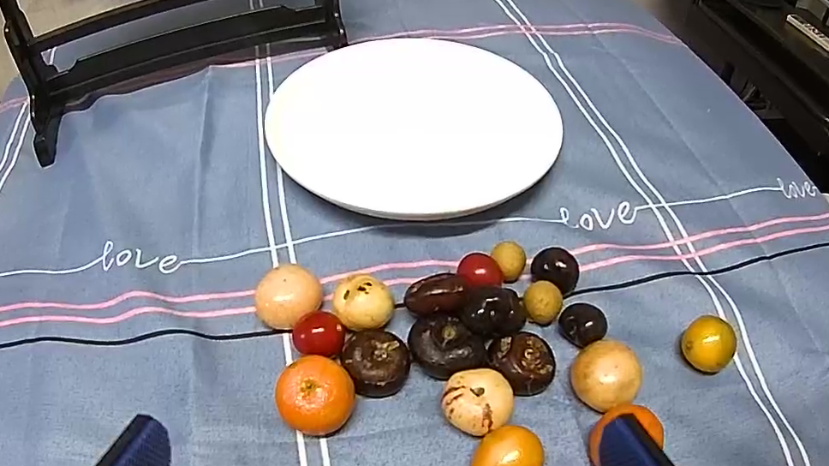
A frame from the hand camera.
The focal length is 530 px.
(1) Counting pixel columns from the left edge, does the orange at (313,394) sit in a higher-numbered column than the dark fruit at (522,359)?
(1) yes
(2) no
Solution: (2) no
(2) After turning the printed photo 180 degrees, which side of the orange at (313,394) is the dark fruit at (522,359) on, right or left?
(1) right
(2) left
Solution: (2) left
